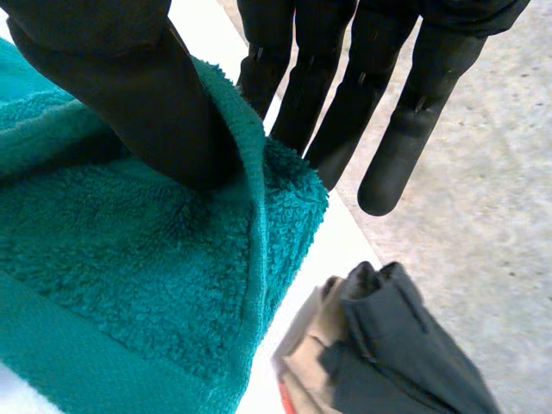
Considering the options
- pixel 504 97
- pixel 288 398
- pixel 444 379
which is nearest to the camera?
pixel 444 379

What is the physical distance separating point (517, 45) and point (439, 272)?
0.413 metres

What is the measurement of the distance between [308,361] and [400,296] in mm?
105

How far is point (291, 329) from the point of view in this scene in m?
0.407

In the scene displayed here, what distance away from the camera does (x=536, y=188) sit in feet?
1.841

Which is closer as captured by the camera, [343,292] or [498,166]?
[343,292]

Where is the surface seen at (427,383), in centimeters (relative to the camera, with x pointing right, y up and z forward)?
(12.5, -14.6, 27.4)

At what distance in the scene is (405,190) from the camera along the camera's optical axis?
657 millimetres

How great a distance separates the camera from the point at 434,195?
0.637 meters

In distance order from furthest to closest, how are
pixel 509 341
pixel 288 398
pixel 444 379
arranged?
pixel 509 341
pixel 288 398
pixel 444 379

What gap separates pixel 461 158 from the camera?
1.963ft

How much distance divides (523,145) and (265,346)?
20.59 inches

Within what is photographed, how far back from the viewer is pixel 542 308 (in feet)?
1.993

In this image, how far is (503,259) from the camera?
0.614 metres

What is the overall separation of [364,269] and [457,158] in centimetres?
30.6

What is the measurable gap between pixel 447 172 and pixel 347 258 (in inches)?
9.45

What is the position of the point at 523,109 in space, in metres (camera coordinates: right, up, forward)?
(0.401, 0.152, 0.539)

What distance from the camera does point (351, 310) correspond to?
0.982ft

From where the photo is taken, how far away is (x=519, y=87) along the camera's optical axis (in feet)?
1.750

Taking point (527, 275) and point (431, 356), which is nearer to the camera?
point (431, 356)

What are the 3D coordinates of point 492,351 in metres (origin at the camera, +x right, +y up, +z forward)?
(0.437, -0.294, 0.671)

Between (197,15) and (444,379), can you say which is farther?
(197,15)

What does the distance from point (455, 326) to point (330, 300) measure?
461 millimetres
